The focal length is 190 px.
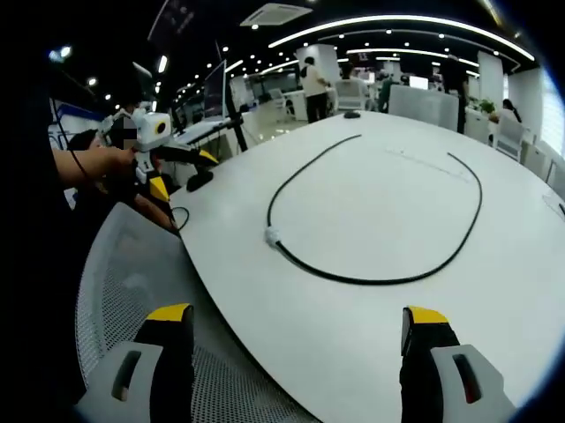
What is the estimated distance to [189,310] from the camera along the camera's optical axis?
0.091 meters

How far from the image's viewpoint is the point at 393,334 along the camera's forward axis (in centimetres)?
15.5

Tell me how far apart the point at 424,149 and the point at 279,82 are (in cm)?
581.3

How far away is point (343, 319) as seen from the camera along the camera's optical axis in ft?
0.609

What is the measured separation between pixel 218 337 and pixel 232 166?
20.13 inches

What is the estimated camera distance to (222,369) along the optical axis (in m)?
0.154

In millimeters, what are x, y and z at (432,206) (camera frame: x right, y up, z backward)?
(267, 23, -279)

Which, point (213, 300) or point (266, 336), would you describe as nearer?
point (266, 336)

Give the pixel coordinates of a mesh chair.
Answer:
[124, 264]

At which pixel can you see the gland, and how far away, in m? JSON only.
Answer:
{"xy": [272, 235], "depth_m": 0.286}

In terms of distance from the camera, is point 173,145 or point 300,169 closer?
point 173,145

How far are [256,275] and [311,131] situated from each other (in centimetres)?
64.4

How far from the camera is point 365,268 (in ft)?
0.750

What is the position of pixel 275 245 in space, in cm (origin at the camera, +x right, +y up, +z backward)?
(-2.3, -4.1, -28.4)

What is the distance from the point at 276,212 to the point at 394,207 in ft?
0.718

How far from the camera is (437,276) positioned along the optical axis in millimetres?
187

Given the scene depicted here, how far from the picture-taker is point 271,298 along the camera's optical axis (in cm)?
22.5

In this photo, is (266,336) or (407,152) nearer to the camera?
(266,336)

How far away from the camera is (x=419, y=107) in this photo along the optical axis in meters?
0.731
